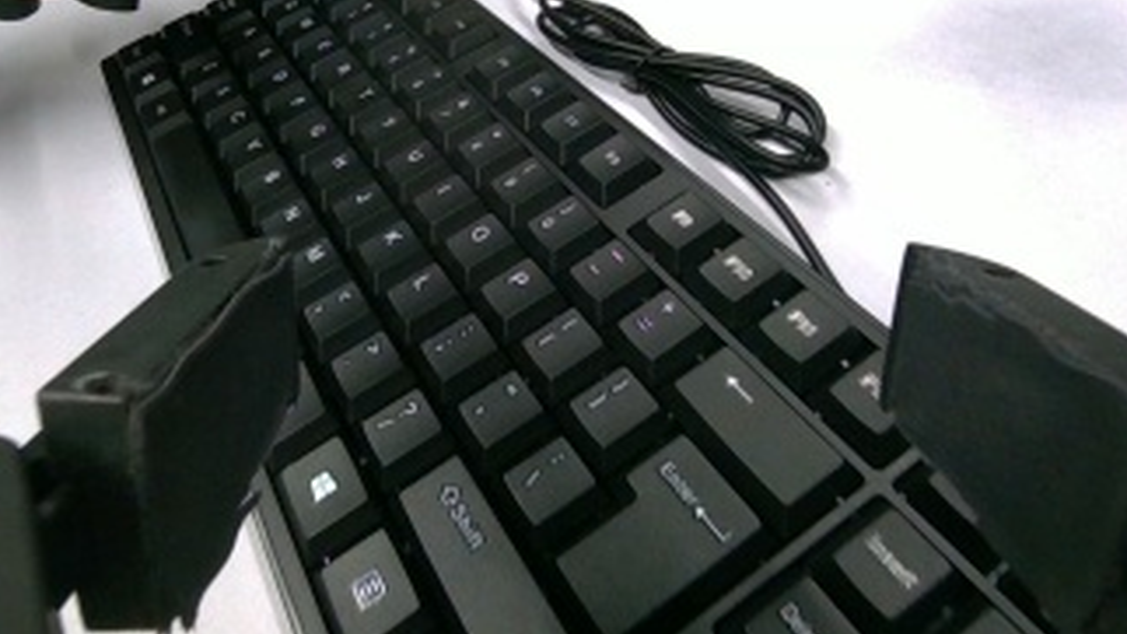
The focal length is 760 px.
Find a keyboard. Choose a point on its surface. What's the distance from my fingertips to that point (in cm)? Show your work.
Where the fingertips would meet: pixel (573, 265), depth ≈ 11.2 cm
Keyboard: pixel (593, 457), depth ≈ 15.0 cm
Forward = object depth − fingertip depth = 15.0 − 11.2 = 3.8 cm
Right of the fingertips ≈ 0.7 cm
Down from the fingertips ≈ 4.0 cm
Distance = √(forward² + right² + down²) = √(3.8² + 0.7² + 4.0²) = 5.6 cm
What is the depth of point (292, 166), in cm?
23.5
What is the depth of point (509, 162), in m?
0.21
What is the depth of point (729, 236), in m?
0.18
